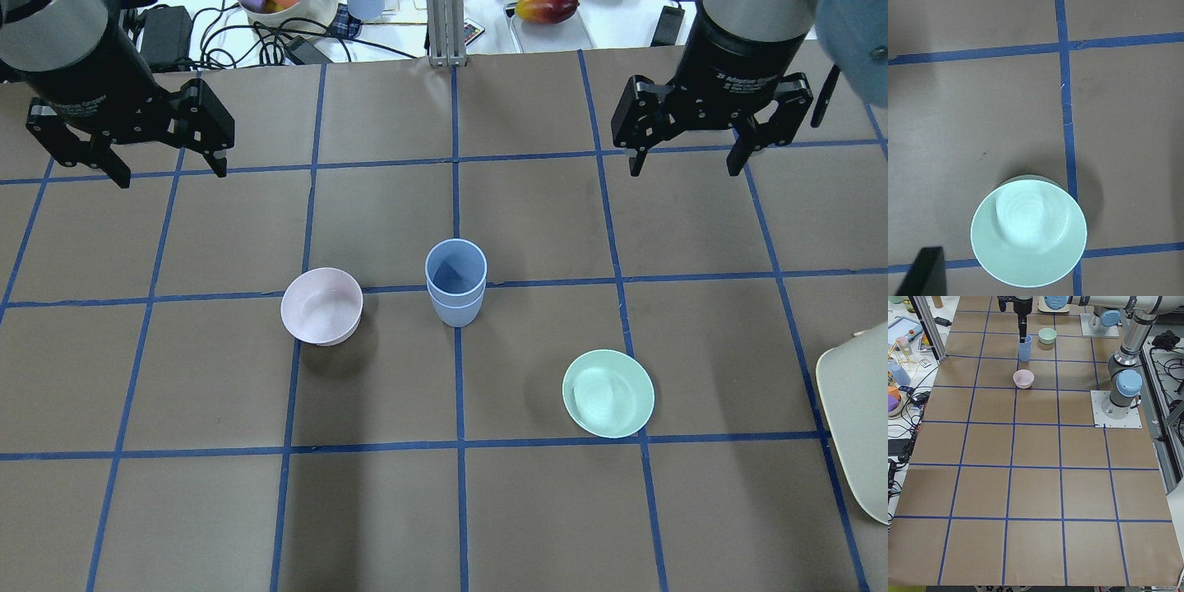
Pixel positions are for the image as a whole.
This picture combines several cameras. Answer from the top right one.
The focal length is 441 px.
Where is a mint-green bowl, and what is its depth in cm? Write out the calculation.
Location: (1029, 232)
Edge pixels: (988, 194), (1068, 274)
Apparent span = √((1068 - 988)² + (274 - 194)²) = 113 px
Physical span ≈ 11.7 cm
Depth = focal length · physical span / apparent span = 441 · 11.7 / 113 = 45.7 cm
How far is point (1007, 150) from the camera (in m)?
0.478
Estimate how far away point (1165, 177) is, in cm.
48.7
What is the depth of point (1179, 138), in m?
0.479
